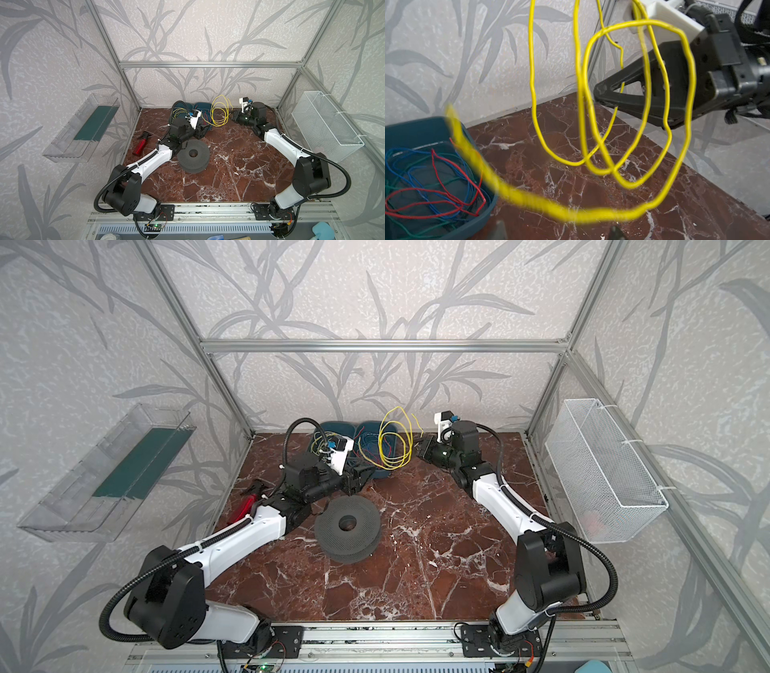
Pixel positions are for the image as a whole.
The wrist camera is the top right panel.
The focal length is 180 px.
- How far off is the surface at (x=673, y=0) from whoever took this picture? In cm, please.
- 21.2 cm.
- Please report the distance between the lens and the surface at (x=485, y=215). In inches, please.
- 9.7 in.
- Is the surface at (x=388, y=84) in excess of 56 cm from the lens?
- No.
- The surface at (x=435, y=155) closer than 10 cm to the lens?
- No.
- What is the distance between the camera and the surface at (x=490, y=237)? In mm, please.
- 76 mm.
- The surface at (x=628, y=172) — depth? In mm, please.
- 513 mm.
